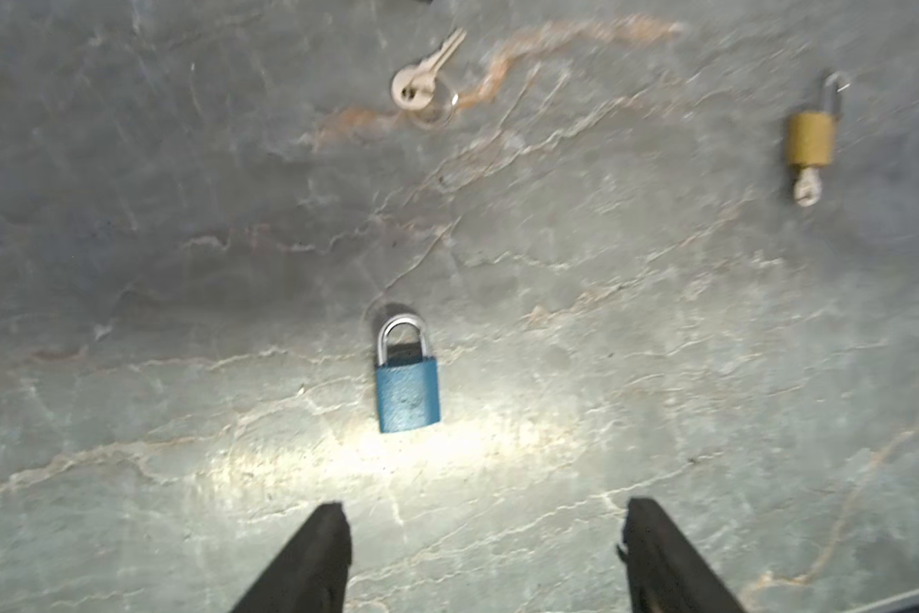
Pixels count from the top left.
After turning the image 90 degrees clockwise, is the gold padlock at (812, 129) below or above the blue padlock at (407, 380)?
Below
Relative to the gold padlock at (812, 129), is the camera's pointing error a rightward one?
No
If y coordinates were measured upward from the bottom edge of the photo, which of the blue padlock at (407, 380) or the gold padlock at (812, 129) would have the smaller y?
The blue padlock
